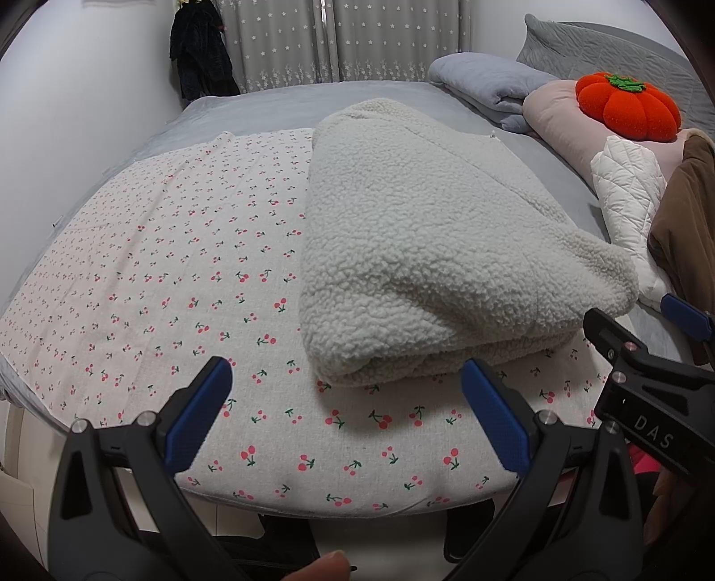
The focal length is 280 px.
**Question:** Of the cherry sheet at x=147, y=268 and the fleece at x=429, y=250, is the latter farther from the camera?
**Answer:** No.

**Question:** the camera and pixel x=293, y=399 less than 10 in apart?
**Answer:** Yes.

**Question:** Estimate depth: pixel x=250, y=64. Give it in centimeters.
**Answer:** 162.8 cm.

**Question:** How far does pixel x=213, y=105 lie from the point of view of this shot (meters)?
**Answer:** 1.087 m.

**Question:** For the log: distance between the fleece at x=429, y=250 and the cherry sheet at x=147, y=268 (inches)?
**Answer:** 13.9 in.

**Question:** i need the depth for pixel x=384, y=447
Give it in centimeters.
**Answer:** 16.9 cm.

